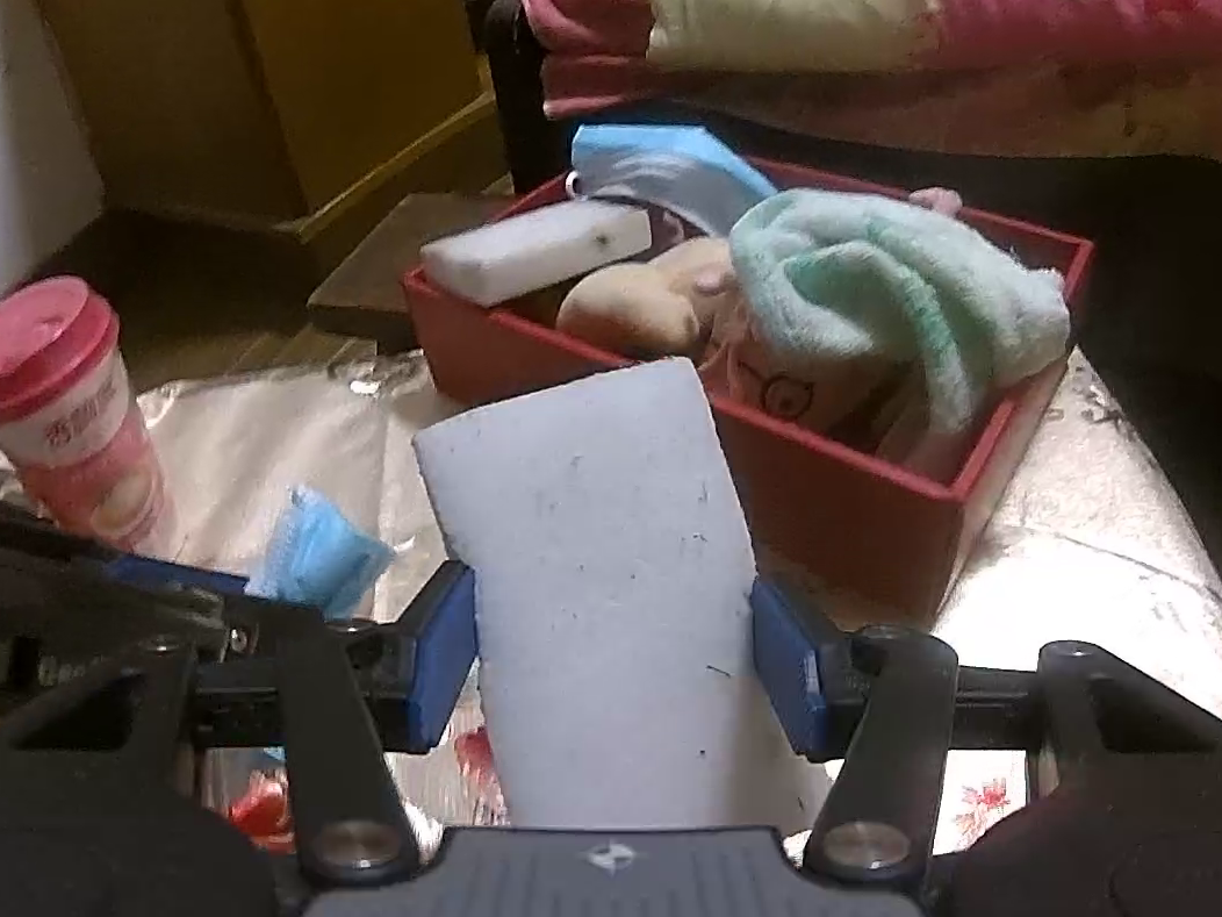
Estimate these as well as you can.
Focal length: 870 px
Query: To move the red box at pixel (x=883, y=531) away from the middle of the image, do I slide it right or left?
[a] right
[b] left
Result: [a] right
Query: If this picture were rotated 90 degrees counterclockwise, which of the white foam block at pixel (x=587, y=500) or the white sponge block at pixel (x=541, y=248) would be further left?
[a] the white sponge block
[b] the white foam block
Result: [a] the white sponge block
